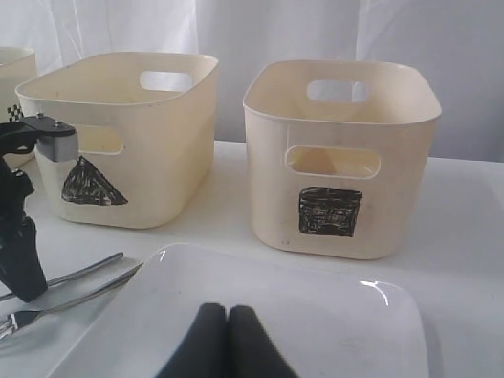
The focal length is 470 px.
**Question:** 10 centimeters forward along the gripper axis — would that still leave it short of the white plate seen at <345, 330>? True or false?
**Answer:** true

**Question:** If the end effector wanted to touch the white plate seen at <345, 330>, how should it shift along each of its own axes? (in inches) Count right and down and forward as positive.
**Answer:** (+3.7, +5.6, +8.2)

